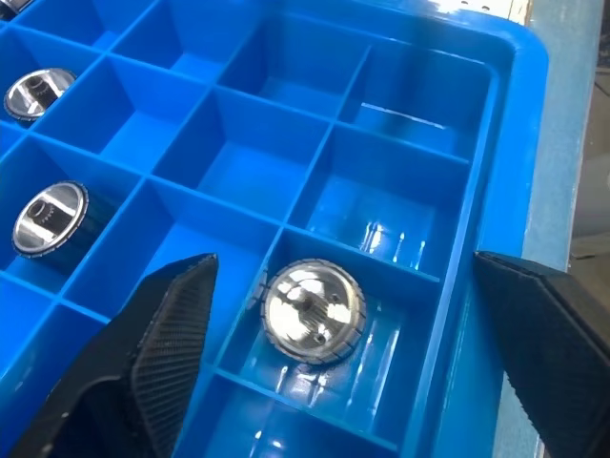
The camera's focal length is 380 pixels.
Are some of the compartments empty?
Yes, several of the compartments have nothing in them.
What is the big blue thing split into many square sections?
A compartment tray
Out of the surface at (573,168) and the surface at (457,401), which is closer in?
the surface at (457,401)
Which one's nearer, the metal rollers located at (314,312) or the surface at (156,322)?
the surface at (156,322)
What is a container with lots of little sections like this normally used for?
Sorting and storing small parts
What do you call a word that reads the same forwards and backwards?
A word that reads the same both ways is called a palindrome.
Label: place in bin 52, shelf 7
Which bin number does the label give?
The label gives bin 52.
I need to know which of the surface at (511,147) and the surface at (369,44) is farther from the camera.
the surface at (369,44)
